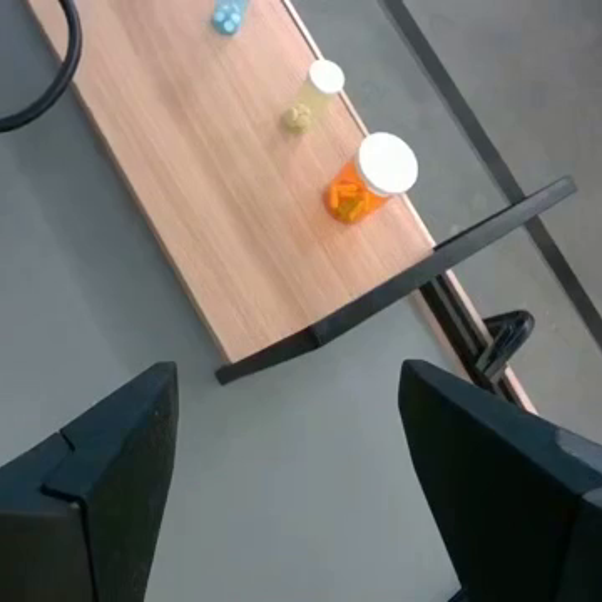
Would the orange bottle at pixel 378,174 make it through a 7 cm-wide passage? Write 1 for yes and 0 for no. 1
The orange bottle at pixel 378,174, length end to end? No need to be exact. 7 cm.
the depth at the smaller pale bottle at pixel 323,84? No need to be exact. 37 cm.
